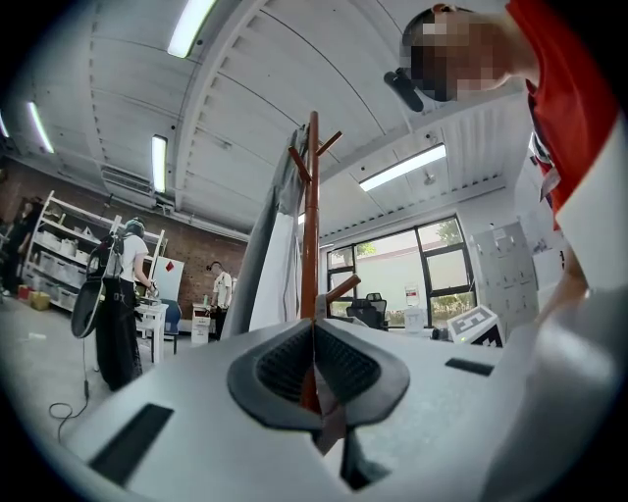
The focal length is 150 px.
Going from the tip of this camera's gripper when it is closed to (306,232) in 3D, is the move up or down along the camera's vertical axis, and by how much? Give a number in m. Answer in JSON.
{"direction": "up", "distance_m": 0.089}

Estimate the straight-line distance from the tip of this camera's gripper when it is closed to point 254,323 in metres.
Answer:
0.15

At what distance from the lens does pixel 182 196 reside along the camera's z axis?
2.52 m

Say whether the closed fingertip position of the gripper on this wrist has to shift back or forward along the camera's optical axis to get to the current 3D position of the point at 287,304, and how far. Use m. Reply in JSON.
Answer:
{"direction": "forward", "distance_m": 0.129}

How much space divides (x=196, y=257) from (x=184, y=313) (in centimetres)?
141.1

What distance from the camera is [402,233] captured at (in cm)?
343.2

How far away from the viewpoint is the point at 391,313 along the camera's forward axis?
317.6cm

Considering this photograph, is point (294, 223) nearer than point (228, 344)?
No

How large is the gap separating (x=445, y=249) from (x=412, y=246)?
2.569 feet

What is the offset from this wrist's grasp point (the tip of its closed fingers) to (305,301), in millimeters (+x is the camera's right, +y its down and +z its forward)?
(-23, 38, 145)

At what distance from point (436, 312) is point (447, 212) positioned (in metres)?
2.23

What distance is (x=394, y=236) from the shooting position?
355.7cm

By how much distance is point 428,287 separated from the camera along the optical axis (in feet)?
9.08

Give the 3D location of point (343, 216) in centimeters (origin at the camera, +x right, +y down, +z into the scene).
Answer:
(74.7, -85.4, 362.4)

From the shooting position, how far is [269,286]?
9.13 inches

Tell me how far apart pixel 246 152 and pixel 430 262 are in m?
4.18

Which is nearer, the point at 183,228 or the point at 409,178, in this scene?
the point at 409,178

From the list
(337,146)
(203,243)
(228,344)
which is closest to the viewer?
(228,344)

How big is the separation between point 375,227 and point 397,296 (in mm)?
1801

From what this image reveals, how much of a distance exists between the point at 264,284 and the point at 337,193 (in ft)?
9.53

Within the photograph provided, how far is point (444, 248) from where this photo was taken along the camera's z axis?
2.73m

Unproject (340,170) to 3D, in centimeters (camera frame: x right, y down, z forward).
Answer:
(40.7, -121.8, 207.1)

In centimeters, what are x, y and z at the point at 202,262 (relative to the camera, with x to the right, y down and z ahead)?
(-286.8, 31.5, 328.3)

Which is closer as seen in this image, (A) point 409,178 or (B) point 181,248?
(A) point 409,178

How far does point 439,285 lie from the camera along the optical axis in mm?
2660

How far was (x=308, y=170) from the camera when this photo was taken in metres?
0.36

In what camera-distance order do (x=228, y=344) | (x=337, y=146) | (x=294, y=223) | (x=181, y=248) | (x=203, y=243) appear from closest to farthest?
(x=228, y=344), (x=294, y=223), (x=337, y=146), (x=181, y=248), (x=203, y=243)
